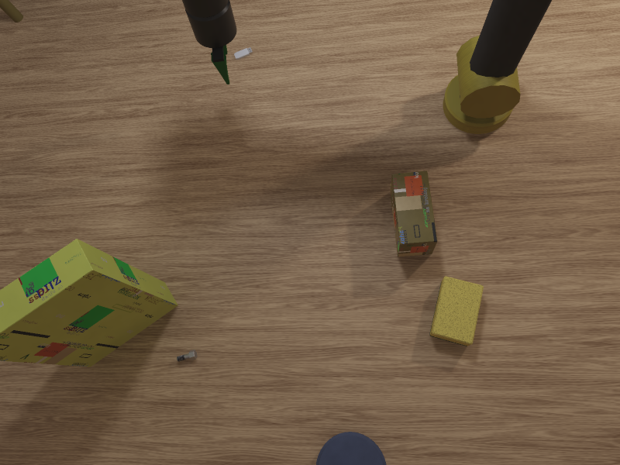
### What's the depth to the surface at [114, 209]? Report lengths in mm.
965

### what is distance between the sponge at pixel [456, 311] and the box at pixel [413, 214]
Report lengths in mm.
180

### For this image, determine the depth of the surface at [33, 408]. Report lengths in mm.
852

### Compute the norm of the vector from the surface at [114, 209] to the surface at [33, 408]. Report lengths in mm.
407

